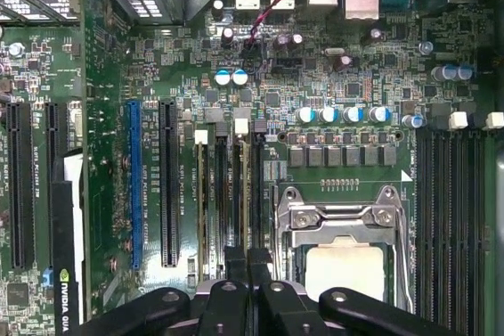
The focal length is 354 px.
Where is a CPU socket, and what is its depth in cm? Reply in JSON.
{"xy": [340, 259], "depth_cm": 19.2}
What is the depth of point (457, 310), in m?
0.199
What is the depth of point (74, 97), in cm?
19.6
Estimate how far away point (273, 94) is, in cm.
19.6
